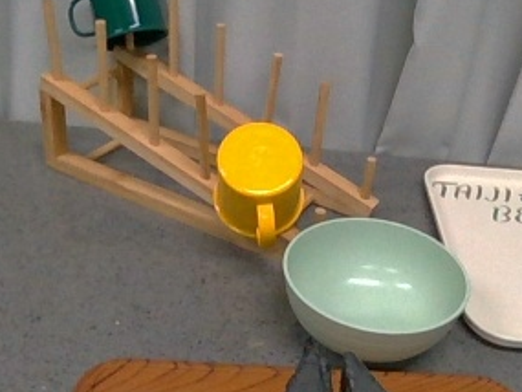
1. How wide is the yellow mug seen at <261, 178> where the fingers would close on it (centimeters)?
6.7 centimeters wide.
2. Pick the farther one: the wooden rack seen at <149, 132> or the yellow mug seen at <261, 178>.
Looks like the wooden rack.
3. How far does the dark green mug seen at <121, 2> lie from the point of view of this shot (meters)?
0.705 meters, roughly.
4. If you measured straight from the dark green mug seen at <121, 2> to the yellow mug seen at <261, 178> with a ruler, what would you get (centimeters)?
I get 26.9 centimeters.
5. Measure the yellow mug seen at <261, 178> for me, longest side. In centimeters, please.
9.8 centimeters end to end.
